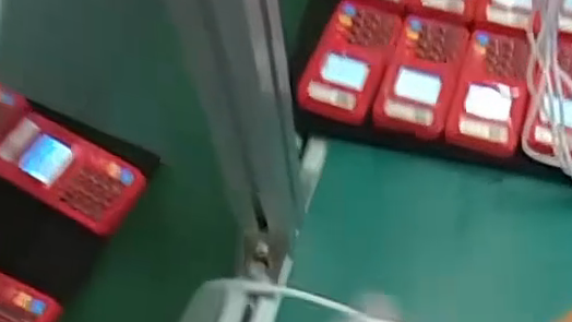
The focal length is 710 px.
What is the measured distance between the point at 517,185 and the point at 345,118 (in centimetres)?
17.2

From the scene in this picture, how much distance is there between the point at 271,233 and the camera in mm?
548

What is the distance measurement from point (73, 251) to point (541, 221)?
1.469 ft

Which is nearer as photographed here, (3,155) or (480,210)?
(3,155)

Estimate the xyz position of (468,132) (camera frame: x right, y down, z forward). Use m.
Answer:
(0.152, -0.024, 0.581)

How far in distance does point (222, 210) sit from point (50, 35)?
8.20 inches

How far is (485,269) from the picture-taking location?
72.4 centimetres

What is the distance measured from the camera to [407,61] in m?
0.633

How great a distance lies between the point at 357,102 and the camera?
0.603 metres

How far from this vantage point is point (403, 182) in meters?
0.665

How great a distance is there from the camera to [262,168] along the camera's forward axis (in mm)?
472

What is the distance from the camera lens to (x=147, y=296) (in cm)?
67.5

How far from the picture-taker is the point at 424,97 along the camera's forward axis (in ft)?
1.980

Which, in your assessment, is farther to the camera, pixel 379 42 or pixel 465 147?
pixel 379 42

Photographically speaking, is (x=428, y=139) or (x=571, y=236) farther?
(x=571, y=236)

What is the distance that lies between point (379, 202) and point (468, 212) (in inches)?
3.54

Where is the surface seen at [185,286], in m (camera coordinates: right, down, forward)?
(-0.096, 0.121, 0.683)

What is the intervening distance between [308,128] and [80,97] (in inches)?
8.42

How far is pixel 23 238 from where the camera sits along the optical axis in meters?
0.642

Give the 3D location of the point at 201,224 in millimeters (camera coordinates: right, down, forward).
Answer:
(-78, 59, 664)

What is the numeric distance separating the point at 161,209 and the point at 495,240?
0.333 meters
